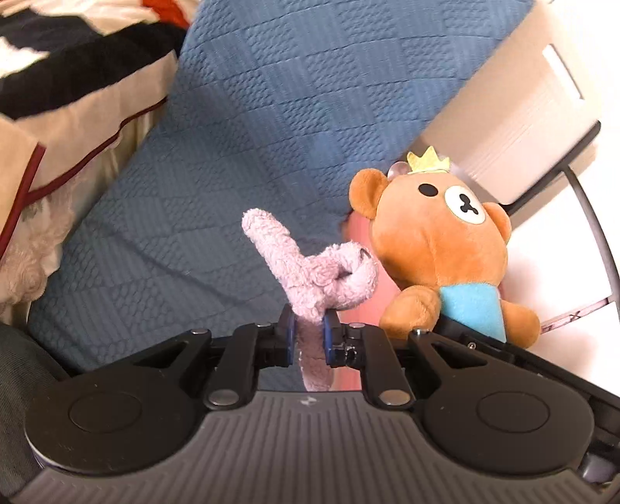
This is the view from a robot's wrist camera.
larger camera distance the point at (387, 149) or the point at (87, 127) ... the point at (387, 149)
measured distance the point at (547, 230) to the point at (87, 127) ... 84.1 centimeters
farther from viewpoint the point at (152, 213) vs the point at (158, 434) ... the point at (152, 213)
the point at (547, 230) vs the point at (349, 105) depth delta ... 10.5 centimeters
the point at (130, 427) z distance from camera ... 4.3 centimeters
